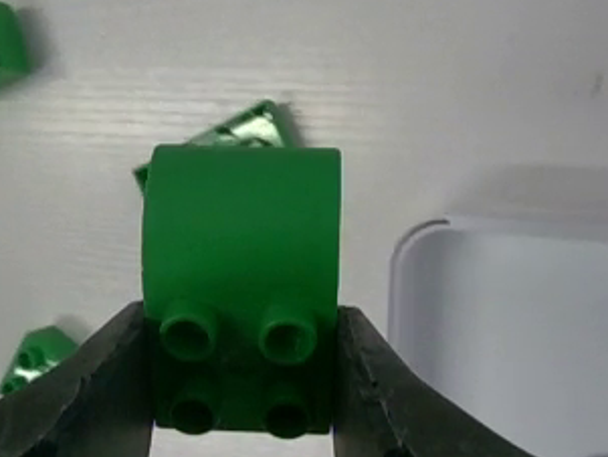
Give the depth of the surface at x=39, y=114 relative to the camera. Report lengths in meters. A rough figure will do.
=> 0.34 meters
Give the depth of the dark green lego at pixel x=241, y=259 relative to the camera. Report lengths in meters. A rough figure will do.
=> 0.13 meters
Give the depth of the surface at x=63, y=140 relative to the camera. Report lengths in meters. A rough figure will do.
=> 0.34 meters
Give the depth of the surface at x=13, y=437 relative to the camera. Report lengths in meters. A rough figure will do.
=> 0.08 meters
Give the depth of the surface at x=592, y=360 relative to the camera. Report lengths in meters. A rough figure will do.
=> 0.28 meters
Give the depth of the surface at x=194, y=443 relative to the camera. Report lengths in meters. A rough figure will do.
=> 0.33 meters
